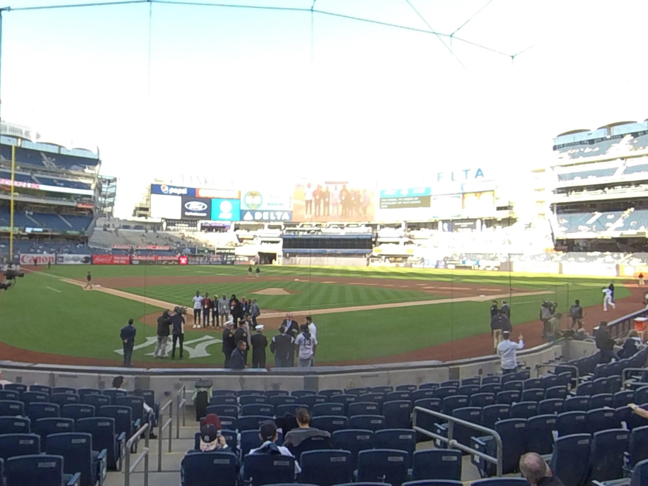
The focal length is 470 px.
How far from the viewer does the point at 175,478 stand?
5308 millimetres

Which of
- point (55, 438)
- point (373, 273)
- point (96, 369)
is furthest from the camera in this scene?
point (373, 273)

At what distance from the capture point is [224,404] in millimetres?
7470

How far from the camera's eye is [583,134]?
71114 millimetres

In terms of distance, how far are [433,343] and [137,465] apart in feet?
39.7

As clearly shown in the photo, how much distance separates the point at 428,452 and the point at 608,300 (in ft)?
73.7

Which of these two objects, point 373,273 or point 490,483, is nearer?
point 490,483

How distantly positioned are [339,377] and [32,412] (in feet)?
20.2

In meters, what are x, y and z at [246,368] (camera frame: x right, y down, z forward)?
(-1.90, 3.03, 11.31)

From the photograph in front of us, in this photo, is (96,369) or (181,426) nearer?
(181,426)

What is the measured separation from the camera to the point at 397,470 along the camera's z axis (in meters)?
4.55

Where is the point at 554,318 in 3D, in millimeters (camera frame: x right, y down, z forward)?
(7250, 2419, 15880)

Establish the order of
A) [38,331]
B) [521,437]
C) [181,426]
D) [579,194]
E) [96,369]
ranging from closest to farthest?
[521,437] < [181,426] < [96,369] < [38,331] < [579,194]

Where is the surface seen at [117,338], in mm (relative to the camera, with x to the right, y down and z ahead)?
(-6993, 3237, 15394)

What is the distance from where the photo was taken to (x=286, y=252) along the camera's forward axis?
222 ft

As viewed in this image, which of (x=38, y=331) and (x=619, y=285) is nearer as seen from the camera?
(x=38, y=331)

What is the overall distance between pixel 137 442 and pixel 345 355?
8803 mm

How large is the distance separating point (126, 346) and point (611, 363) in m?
10.8

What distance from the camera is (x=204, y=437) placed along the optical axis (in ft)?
15.6

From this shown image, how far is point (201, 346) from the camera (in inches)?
582

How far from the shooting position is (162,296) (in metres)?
26.4

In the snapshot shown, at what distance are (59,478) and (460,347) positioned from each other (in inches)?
535

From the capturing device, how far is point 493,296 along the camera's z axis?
29.0m
